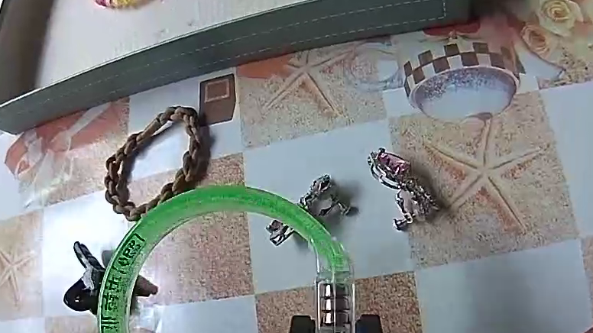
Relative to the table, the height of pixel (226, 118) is 0 in.
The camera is 7 in above the table.
